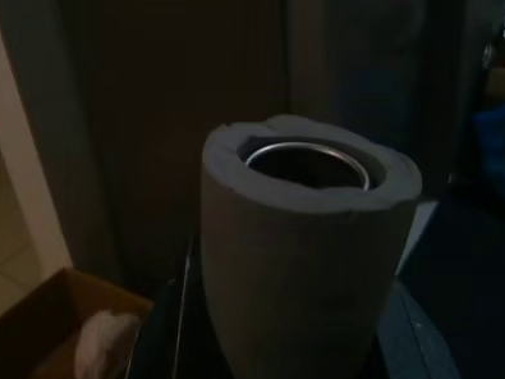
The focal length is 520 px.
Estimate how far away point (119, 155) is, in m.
0.907
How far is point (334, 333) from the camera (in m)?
0.061
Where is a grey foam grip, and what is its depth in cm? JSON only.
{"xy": [298, 259], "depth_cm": 5.8}
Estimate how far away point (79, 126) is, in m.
0.922
